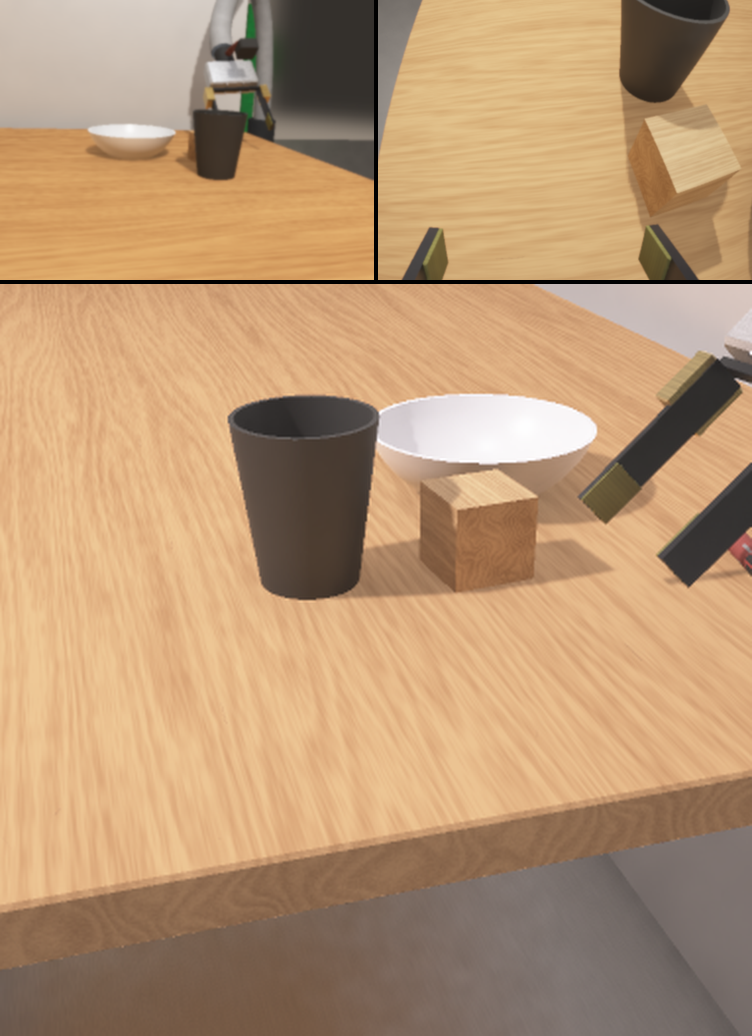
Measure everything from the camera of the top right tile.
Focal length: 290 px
Prompt: How much should the hand move in the plane at right angles to the fingers to point right at the cup? Use centimeters.
Response: 8 cm to the right; 10 cm up

Prompt: How far do I shift left or right to line up with the cube? Use centimeters.
Response: 8 cm to the right

Prompt: Give the up/down error between the gripper's forward axis and the cube, measured in the wrist camera view. Use centimeters.
Response: 3 cm up

